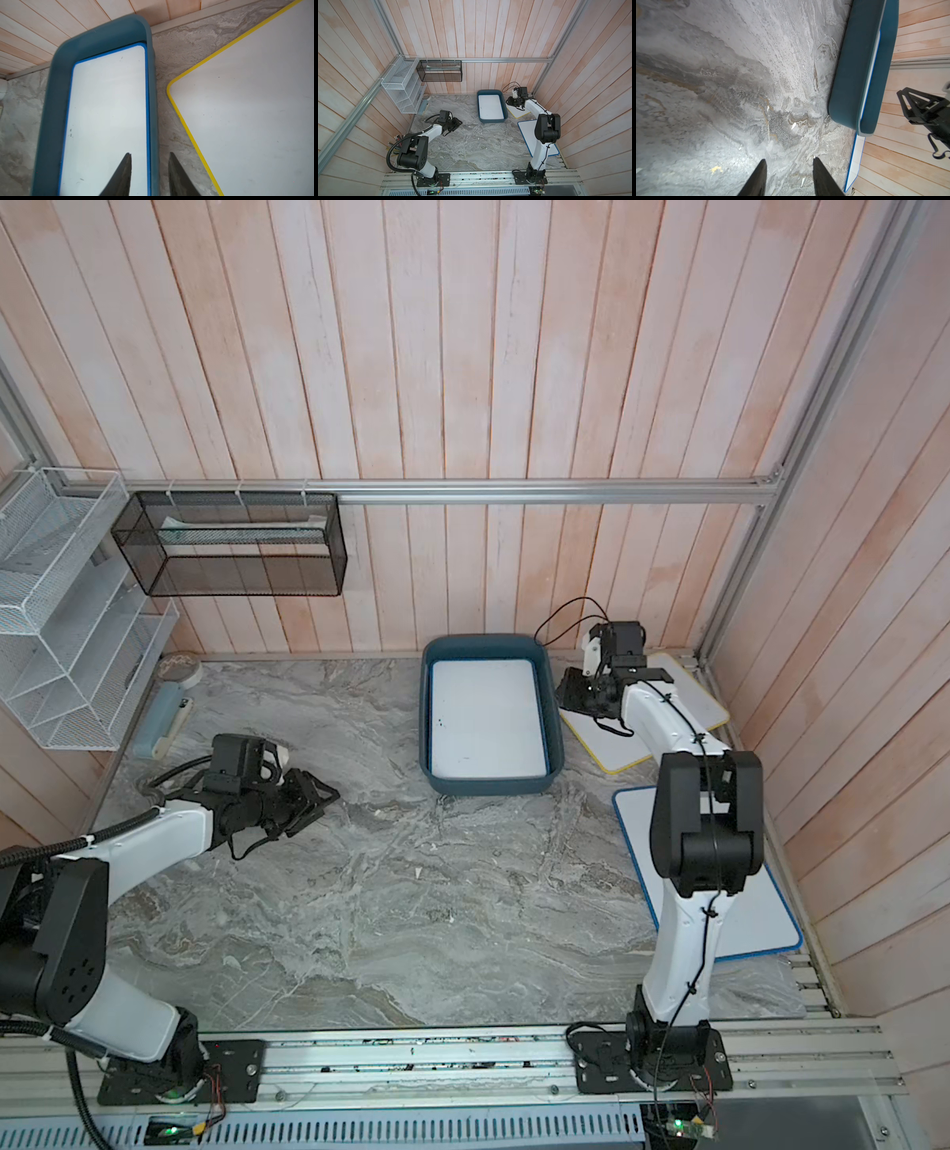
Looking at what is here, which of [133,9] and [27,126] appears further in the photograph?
[27,126]

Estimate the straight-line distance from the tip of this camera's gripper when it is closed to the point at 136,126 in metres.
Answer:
0.094

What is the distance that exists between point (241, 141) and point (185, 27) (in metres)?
0.217

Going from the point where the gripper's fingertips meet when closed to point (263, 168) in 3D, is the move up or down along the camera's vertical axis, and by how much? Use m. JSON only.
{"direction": "down", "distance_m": 0.040}

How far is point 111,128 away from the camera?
18.4 cm

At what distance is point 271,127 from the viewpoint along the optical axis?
5.92 inches

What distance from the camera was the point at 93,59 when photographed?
9.45 inches

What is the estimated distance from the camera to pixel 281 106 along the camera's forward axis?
15.0 centimetres

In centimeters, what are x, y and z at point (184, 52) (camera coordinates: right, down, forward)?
(6.7, -8.2, 21.9)

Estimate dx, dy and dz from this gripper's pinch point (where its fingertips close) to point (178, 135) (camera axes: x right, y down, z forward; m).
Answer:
(0.049, 0.014, 0.101)

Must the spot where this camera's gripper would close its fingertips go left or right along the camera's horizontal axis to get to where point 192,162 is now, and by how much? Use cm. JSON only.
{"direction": "right", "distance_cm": 6.8}

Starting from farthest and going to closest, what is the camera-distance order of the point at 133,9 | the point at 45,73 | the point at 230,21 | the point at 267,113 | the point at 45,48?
the point at 45,73 → the point at 45,48 → the point at 133,9 → the point at 230,21 → the point at 267,113

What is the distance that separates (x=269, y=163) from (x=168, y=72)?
0.194 metres

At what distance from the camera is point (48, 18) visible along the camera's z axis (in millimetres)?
259

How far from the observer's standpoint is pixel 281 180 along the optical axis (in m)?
0.140

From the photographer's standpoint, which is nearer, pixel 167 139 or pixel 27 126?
pixel 167 139

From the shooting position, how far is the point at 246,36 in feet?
0.589

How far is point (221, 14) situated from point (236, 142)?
0.695 feet

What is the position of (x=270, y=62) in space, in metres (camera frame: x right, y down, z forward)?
(0.178, -0.047, 0.162)

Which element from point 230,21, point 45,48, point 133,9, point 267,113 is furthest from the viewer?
point 45,48

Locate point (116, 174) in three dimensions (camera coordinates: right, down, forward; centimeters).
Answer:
(-1.9, 4.0, 6.0)

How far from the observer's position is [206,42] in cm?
20.6

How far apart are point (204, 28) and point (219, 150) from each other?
0.204 m

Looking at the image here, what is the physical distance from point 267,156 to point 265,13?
0.679 ft

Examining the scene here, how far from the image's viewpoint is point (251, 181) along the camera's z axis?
0.149m

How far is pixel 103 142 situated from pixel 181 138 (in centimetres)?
13.4

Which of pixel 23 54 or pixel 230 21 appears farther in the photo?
pixel 23 54
